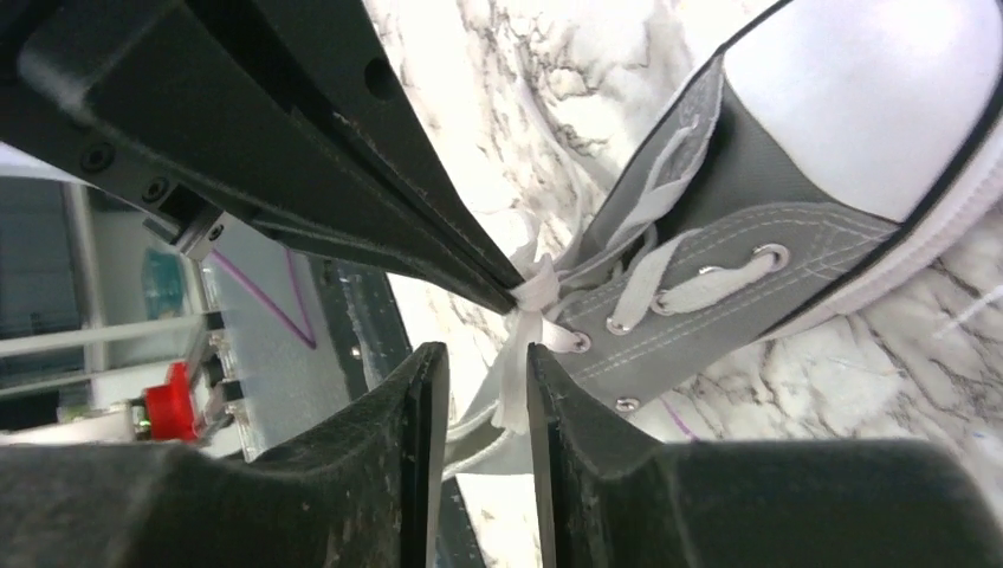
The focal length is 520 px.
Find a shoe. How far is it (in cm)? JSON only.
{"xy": [813, 172], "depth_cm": 13.0}
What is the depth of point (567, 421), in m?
0.087
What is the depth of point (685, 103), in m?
0.169
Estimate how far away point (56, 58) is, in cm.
6.9
